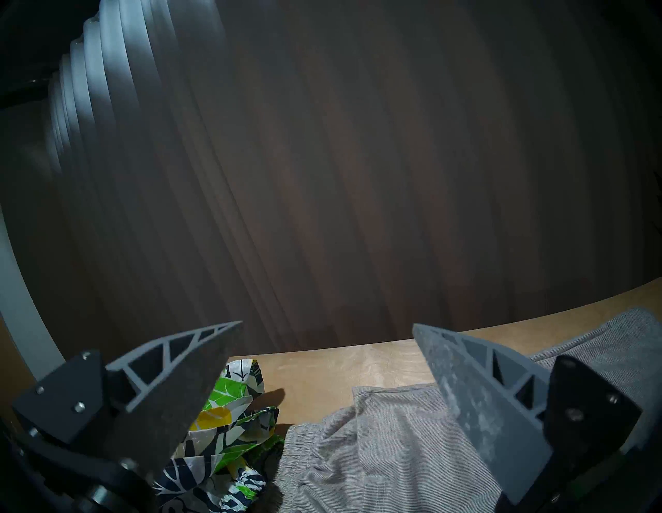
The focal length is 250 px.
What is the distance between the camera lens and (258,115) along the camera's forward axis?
892 millimetres

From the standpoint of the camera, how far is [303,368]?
44.8 centimetres

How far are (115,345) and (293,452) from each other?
233.9 centimetres

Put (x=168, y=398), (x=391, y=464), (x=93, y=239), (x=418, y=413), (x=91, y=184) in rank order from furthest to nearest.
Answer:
(x=93, y=239), (x=91, y=184), (x=418, y=413), (x=391, y=464), (x=168, y=398)

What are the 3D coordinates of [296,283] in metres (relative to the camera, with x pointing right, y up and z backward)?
(-0.136, -0.122, -1.101)

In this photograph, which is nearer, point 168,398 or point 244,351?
point 168,398

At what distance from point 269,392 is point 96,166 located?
68.42 inches

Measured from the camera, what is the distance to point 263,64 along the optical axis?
0.816 meters

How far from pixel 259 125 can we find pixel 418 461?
1.034 m

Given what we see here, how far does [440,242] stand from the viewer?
83.4 cm

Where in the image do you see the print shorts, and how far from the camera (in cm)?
[229,412], 32.6 cm

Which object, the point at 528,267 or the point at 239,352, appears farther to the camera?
the point at 239,352

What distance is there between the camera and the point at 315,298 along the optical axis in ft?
3.597

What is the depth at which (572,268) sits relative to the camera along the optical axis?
2.317 feet

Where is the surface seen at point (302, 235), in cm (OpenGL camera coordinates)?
(-9.7, 7.8, -100.6)

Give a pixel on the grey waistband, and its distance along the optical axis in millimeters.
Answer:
(358,448), 249 millimeters

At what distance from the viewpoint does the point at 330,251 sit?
991 millimetres

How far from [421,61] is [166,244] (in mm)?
1394

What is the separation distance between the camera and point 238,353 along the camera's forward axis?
1403mm
